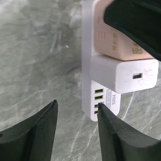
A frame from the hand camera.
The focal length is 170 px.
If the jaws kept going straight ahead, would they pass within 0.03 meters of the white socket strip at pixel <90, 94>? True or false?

False.

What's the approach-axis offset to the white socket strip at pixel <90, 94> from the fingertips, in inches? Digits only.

2

